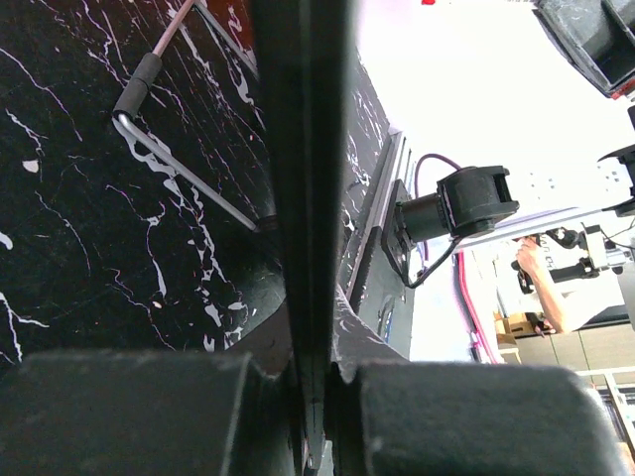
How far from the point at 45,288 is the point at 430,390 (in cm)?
16.1

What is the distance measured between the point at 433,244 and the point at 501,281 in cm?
89.7

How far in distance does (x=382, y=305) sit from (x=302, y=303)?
393 millimetres

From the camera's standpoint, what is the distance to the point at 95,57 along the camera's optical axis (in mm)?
196

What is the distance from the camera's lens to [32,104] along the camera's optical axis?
162mm

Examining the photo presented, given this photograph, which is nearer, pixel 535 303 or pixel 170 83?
pixel 170 83

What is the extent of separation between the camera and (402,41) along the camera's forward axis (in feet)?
2.312

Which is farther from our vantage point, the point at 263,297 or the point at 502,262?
the point at 502,262

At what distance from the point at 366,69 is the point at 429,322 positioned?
45.1 centimetres

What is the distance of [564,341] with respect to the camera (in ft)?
11.546

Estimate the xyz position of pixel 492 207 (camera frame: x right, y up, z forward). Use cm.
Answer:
(21.8, 4.3, 48.3)

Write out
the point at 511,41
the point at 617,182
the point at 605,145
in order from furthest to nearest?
the point at 605,145 → the point at 511,41 → the point at 617,182

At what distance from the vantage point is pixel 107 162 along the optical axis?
0.186m

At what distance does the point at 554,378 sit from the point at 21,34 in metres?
0.225

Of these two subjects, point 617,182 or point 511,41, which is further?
point 511,41

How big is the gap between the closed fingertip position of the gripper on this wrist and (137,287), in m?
0.090

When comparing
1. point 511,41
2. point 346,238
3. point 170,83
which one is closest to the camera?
point 170,83

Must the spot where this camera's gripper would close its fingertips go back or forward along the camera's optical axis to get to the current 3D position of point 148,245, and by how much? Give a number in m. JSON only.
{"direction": "forward", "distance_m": 0.044}

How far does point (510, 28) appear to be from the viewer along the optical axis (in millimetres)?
656

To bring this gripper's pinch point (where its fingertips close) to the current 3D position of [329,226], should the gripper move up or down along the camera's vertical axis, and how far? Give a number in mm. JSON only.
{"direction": "up", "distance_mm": 21}

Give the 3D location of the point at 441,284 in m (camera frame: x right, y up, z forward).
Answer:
(0.229, -0.080, 0.724)

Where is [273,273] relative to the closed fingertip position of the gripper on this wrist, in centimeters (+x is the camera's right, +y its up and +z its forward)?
(-3.1, -0.3, 13.0)

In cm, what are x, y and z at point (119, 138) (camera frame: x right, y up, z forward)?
(-10.2, 5.3, 19.6)

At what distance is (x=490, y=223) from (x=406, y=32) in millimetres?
414

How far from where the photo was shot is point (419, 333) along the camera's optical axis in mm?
527

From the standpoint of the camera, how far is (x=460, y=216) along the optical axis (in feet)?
1.644

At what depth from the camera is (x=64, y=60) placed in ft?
0.592
